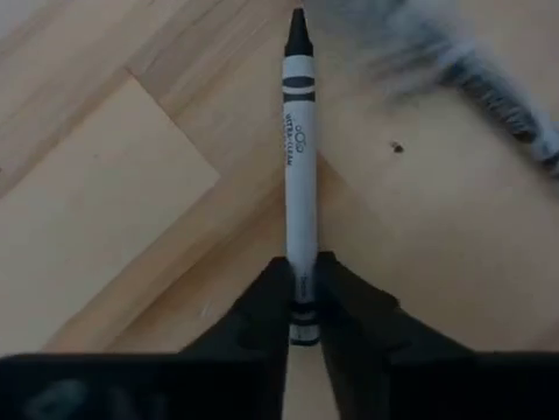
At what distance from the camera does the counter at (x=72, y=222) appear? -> around 102 mm
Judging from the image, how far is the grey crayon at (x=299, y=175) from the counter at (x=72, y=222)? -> around 64 mm
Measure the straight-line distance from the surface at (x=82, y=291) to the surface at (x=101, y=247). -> around 14 mm
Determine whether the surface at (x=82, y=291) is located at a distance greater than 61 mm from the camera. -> yep
